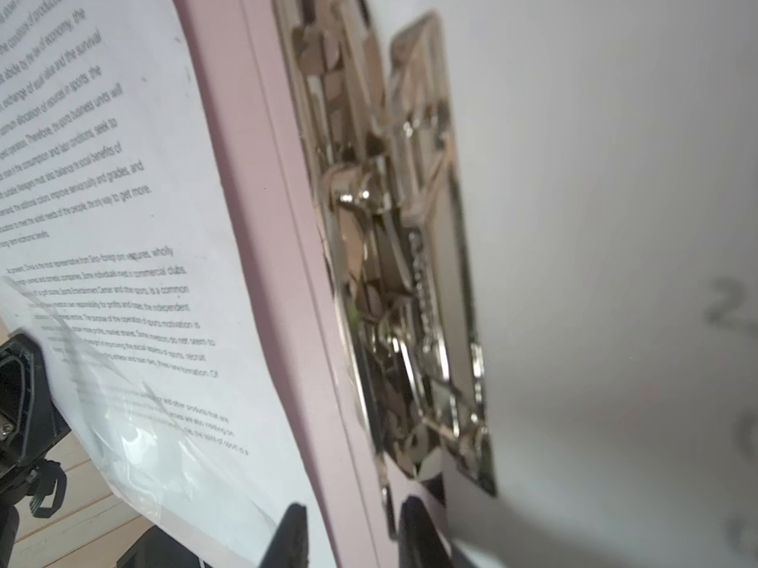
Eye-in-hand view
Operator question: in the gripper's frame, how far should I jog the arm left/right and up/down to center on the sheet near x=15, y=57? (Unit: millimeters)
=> Left: 96 mm, up: 94 mm.
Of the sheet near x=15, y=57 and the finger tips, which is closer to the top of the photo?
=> The sheet near x=15, y=57.
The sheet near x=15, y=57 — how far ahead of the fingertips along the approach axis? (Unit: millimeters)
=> 77 mm.
